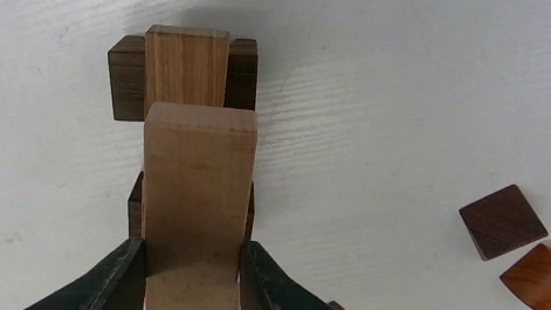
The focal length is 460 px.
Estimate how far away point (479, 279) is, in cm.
26.1
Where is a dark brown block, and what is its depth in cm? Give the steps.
Location: (502, 222)
Endpoints: (490, 194), (515, 248)
Size in the image = sqrt((515 - 490)**2 + (248 - 194)**2) = 60 px
Real size ~ 2.9 cm
Distance = focal length * real size / size in the image = 460 * 2.9 / 60 = 22.2 cm
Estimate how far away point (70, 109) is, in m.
0.225
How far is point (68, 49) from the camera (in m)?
0.210
